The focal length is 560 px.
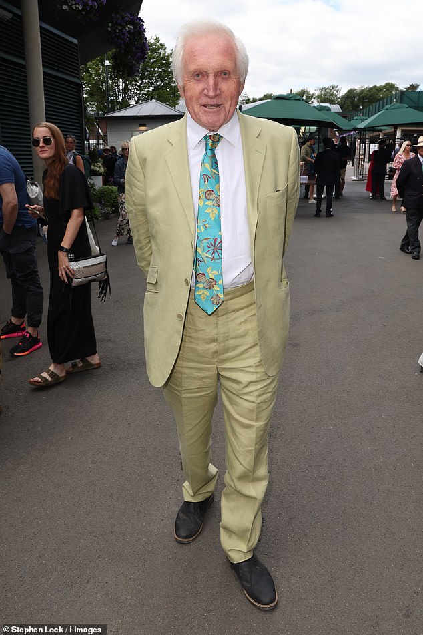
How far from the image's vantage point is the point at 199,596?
2443mm

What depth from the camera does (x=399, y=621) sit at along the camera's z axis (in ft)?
7.56

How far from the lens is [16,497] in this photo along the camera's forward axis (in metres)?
3.16

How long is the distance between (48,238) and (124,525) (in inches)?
98.0

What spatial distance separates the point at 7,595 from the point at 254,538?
111 centimetres

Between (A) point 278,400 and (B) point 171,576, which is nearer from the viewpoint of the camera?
(B) point 171,576

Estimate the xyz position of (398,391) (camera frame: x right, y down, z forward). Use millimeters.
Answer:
(1508, 597, 4496)

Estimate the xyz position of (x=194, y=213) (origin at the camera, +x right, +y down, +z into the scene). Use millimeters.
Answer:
(-67, -410, 2195)

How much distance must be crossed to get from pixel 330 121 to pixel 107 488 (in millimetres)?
14679

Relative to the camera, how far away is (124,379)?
15.6 feet

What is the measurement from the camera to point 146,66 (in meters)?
39.4

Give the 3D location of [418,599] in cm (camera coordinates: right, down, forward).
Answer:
(90, 122, 242)

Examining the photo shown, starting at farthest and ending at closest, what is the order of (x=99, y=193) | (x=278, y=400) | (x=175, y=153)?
(x=99, y=193)
(x=278, y=400)
(x=175, y=153)

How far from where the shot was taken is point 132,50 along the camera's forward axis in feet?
44.0

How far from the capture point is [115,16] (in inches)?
500

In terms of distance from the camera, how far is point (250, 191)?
2.20 m

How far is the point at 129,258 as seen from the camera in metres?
10.1

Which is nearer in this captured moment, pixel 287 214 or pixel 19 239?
pixel 287 214

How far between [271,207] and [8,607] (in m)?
2.02

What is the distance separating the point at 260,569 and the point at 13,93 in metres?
11.6

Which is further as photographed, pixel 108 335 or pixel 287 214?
pixel 108 335

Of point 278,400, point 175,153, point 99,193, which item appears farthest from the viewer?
point 99,193

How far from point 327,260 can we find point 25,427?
7041 millimetres
